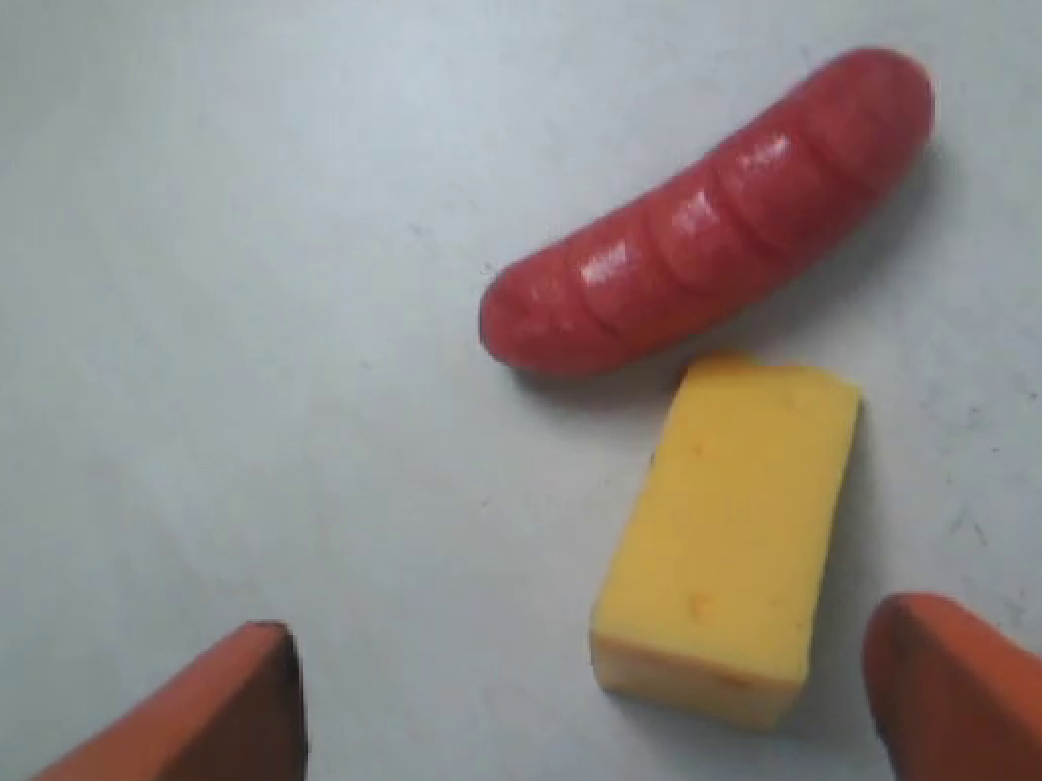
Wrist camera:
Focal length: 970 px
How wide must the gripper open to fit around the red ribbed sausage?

Looks like 1.1in.

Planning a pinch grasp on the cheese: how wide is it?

The cheese: about 1.2in.

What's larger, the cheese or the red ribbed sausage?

That's the red ribbed sausage.

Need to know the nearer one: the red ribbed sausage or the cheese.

The cheese, I think.

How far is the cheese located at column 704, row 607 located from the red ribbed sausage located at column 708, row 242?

approx 2.6in

